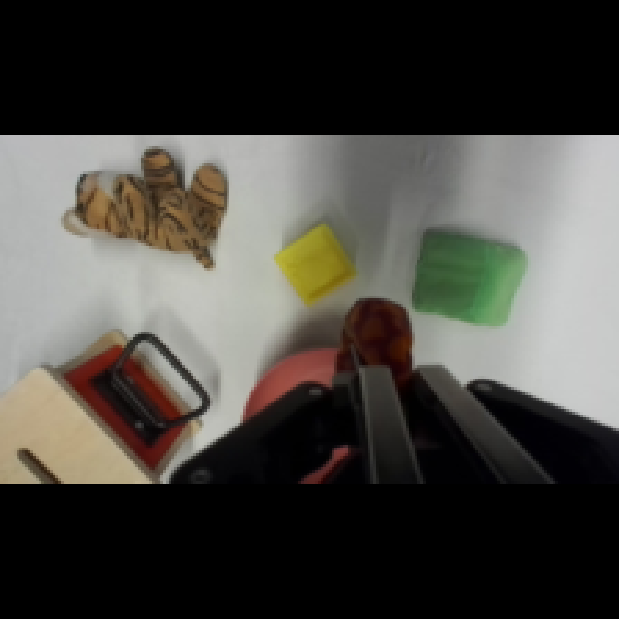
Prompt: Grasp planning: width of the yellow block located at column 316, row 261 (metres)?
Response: 0.054

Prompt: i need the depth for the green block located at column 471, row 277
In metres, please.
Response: 0.300

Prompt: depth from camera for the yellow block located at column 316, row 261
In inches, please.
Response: 11.8

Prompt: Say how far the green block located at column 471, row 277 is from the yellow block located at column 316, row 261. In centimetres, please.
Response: 14.0

